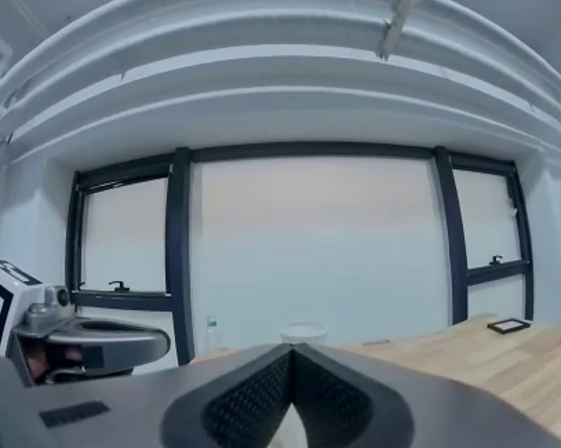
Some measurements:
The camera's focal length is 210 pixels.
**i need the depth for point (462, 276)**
The depth is 101.2 cm.

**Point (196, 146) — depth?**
Looks like 121.6 cm.

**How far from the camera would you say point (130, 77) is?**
Maybe 85.4 cm.

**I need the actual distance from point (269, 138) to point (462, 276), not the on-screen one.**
147.5 cm

